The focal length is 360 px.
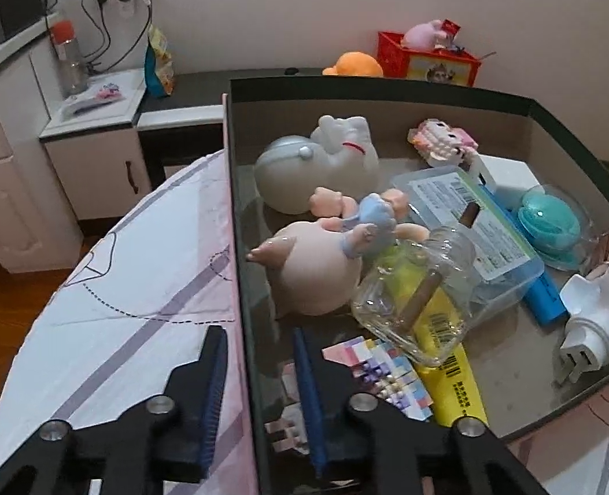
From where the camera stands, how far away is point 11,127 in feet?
2.03

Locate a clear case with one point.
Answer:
(508, 275)

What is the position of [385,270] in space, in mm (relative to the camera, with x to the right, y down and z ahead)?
(33, 9, 144)

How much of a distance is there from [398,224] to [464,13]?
4.611 feet

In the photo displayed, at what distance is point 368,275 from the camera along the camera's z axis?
5.70 inches

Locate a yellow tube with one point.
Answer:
(457, 384)

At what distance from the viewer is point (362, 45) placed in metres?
1.13

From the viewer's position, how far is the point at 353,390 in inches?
3.51

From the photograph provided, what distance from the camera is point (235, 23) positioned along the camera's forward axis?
0.99m

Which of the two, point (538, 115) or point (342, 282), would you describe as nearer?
point (342, 282)

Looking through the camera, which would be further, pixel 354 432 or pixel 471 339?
pixel 471 339

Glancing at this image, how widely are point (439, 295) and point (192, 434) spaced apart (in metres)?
0.11

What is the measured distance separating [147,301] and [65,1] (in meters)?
1.24

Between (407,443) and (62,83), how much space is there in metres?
1.26

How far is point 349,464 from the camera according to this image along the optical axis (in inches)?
2.69

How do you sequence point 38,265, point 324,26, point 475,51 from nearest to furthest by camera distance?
1. point 38,265
2. point 324,26
3. point 475,51

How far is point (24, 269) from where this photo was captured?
92.7 cm

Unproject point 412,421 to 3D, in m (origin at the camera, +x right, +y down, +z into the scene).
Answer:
(0.027, 0.042, 0.076)

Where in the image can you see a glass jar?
[416, 298]

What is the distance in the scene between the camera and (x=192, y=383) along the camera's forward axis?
85 millimetres
